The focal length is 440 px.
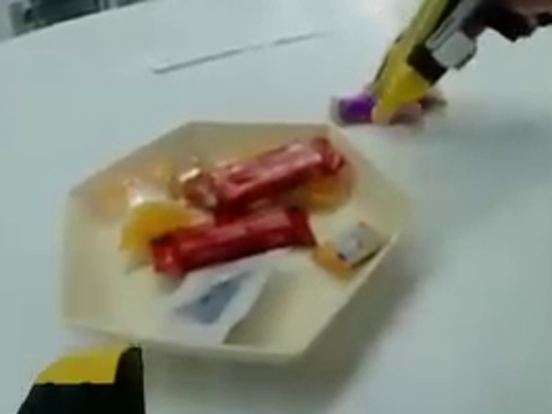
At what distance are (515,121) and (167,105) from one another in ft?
1.202

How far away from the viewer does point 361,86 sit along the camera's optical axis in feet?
1.549

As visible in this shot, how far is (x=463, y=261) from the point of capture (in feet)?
0.803

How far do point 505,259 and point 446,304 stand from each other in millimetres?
55

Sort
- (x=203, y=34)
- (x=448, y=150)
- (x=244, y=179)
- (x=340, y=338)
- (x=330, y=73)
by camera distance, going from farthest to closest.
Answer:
(x=203, y=34), (x=330, y=73), (x=448, y=150), (x=244, y=179), (x=340, y=338)

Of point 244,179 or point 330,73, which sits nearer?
point 244,179

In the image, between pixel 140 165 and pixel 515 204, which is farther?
pixel 140 165

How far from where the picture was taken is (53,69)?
24.63 inches

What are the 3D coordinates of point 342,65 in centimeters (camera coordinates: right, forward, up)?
(7.9, 52.8, 17.7)

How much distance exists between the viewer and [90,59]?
64.4 cm

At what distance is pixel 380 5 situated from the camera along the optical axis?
0.835m

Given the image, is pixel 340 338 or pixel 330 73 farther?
pixel 330 73

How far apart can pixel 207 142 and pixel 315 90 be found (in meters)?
0.178

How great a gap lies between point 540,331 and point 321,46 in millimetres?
507

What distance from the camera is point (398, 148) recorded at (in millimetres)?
356

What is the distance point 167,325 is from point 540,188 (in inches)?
10.90

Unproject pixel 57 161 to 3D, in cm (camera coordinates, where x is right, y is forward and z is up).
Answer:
(-21.2, 38.2, 3.6)

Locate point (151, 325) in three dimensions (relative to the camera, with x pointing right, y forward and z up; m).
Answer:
(-0.067, 0.218, -0.061)

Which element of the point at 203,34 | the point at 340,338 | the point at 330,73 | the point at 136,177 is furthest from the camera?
the point at 203,34

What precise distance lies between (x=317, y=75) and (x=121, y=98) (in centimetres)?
23.8

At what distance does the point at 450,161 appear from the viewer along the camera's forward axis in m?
0.334

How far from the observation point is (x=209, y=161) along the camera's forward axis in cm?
34.1

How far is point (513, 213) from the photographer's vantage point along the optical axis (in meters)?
0.274
